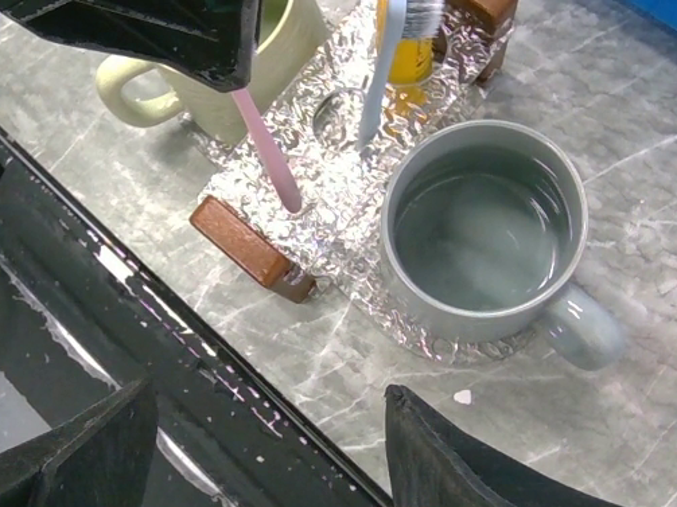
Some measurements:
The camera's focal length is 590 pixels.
fingertips to the grey mug, forward component along the tool axis only? (Unit: centimetres) Just the number.
8.4
fingertips to the pink toothbrush, forward component along the tool axis only? (Unit: centimetres) Just the number.
15.2
For the next grasp on the grey mug, shift left or shift right?
right
Does the hand's line of travel pass the pink toothbrush at a distance of 1 cm or less?
no
